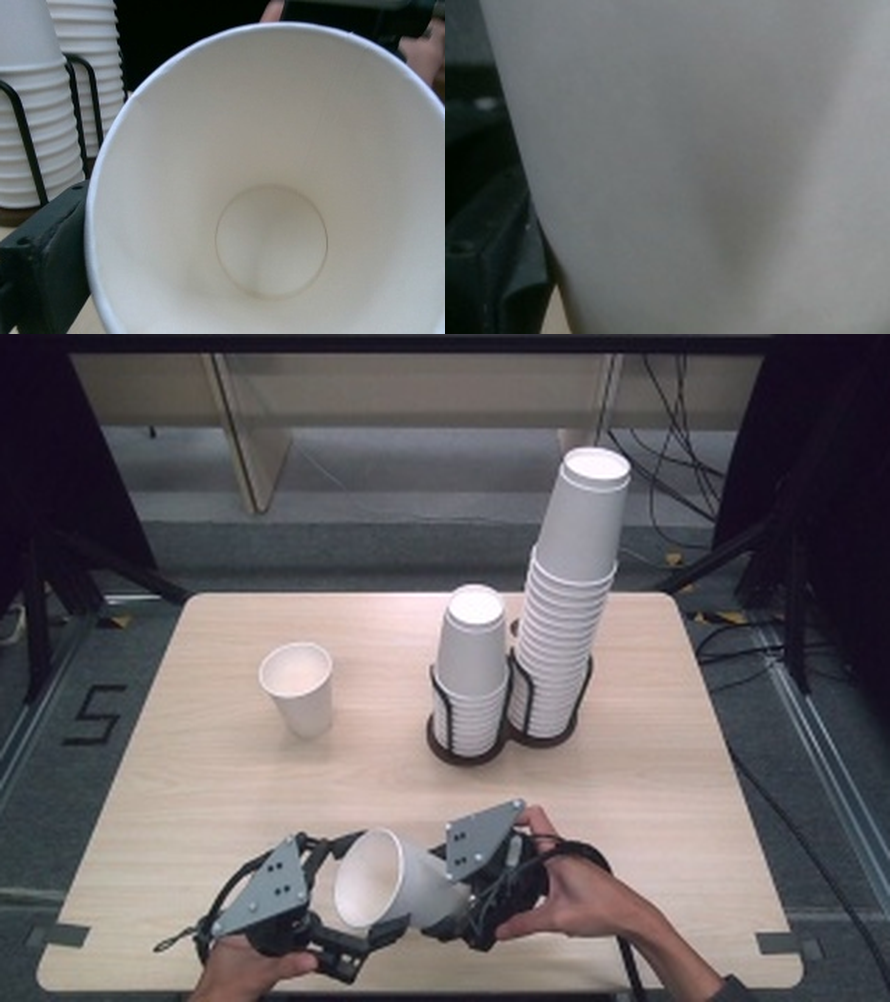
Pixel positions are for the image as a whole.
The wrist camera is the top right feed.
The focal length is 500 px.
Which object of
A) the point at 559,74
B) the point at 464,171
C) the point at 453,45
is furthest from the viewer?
the point at 453,45

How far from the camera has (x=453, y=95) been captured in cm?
39.9

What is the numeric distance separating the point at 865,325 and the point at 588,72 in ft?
0.17

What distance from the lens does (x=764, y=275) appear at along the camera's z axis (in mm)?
61

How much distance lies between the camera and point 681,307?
0.211 ft

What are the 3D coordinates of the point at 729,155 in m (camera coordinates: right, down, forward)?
(0.007, -0.001, 0.053)

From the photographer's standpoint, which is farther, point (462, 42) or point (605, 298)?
point (462, 42)

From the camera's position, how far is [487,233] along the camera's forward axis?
0.07 metres

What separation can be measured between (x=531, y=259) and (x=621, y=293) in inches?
0.65

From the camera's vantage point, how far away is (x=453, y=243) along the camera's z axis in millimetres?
69

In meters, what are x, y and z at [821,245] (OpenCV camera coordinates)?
(0.018, 0.009, 0.059)

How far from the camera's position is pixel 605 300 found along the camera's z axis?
0.07 metres

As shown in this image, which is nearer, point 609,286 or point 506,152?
point 609,286

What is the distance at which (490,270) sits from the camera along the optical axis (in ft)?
0.22

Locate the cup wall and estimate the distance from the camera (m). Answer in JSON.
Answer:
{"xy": [743, 134], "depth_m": 0.052}

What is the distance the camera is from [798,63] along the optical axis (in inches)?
1.89

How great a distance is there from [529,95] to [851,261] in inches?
1.74

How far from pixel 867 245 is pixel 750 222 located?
1.6cm
